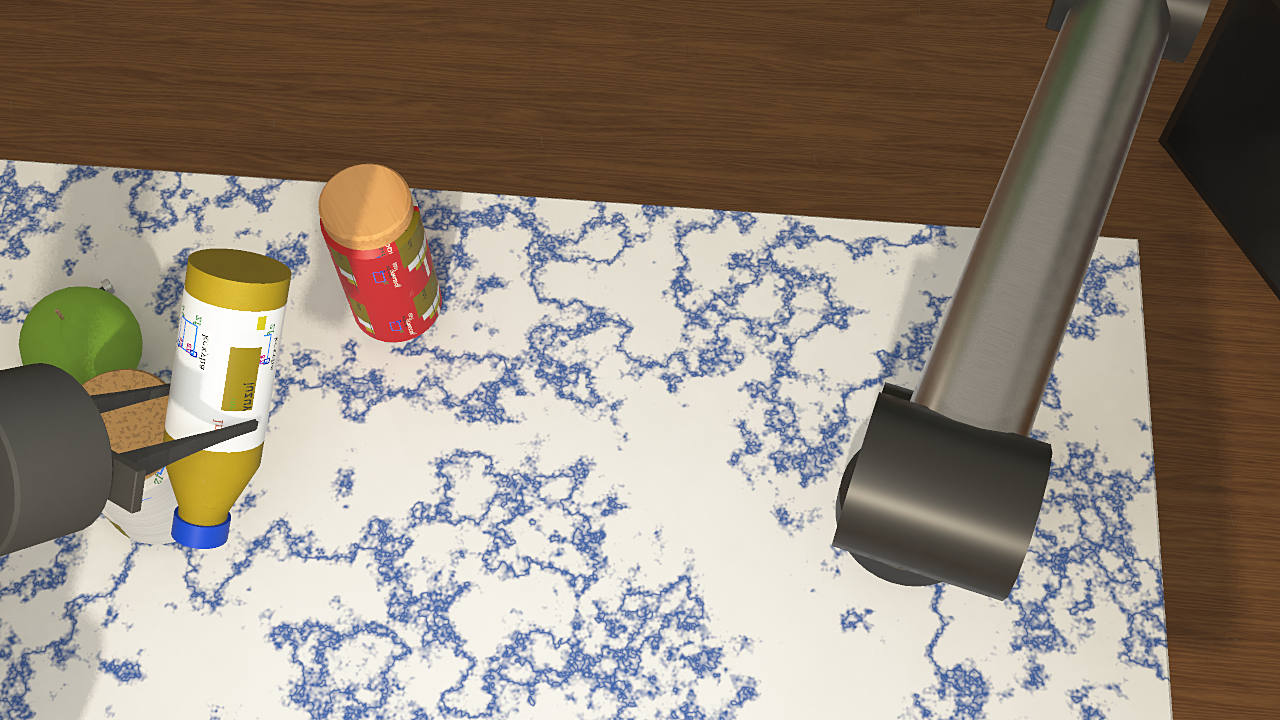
the bottle at (222, 383) range from camera - 0.752 m
the jar at (380, 252) distance from lens - 0.953 m
camera proximity the spot at (77, 238) vs the spot at (401, 223) - the spot at (401, 223)
depth margin the spot at (123, 448) over the spot at (1006, 210) - 0.145 m
